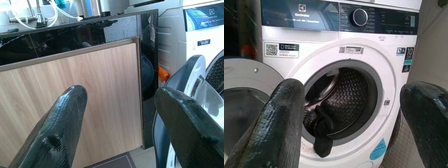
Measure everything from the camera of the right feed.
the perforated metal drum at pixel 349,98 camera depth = 88 centimeters.
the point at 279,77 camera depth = 57 centimeters.
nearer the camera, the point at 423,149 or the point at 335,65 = The point at 423,149.
